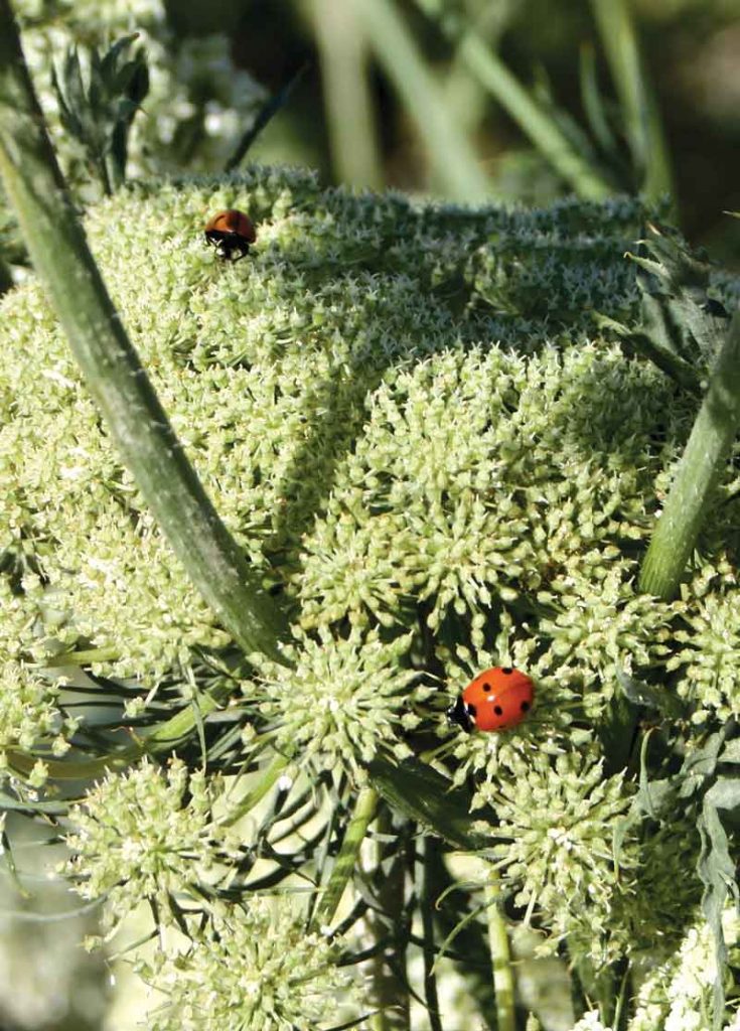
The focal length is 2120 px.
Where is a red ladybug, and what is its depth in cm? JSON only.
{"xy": [493, 700], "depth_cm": 17.2}
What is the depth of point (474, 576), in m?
0.18
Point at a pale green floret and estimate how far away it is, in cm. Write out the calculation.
Position in the image: (563, 840)
Edges: (542, 755), (596, 961)
Size in the image = sqrt((596 - 542)**2 + (961 - 755)**2) = 213 px
True size ~ 1.8 cm
Depth = focal length * true size / size in the image = 2120 * 1.8 / 213 = 17.9 cm
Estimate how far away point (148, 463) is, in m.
0.16
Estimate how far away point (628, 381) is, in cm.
18.9
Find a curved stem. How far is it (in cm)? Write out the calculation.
Position in the image: (347, 855)
Edges: (321, 922), (373, 787)
Size in the image = sqrt((373 - 321)**2 + (922 - 787)**2) = 145 px
True size ~ 1.3 cm
Depth = focal length * true size / size in the image = 2120 * 1.3 / 145 = 19.0 cm
